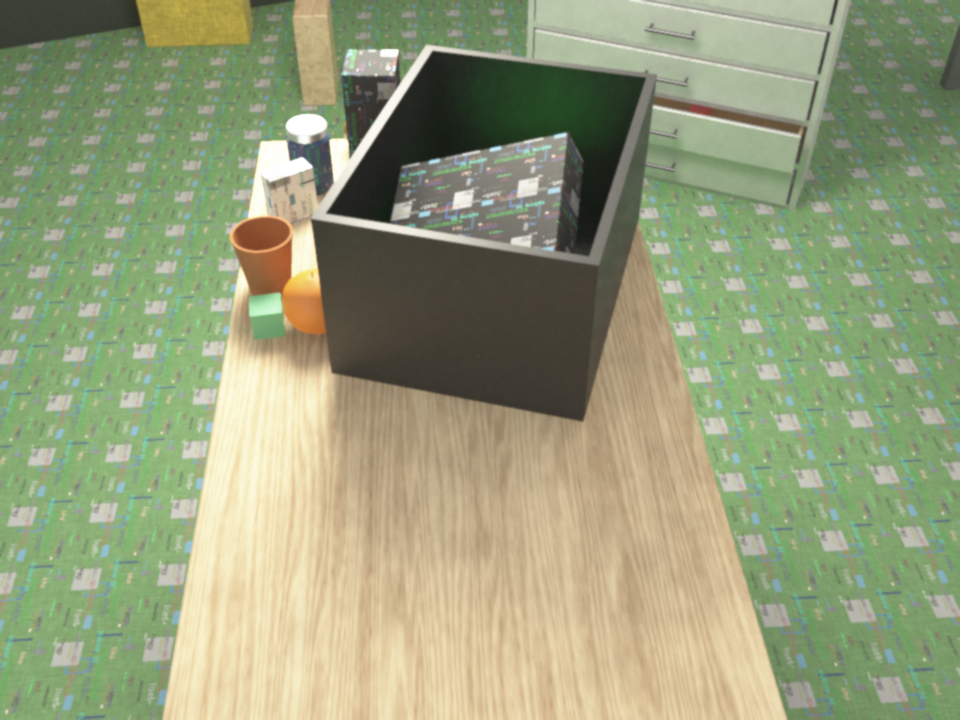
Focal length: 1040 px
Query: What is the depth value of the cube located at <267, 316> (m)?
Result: Approx. 1.24 m
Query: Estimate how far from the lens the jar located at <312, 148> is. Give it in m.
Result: Approx. 1.43 m
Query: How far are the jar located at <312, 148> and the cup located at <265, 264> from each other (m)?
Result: Approx. 0.24 m
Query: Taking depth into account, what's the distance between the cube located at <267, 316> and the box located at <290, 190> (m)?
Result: Approx. 0.24 m
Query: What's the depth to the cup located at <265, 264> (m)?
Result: Approx. 1.27 m
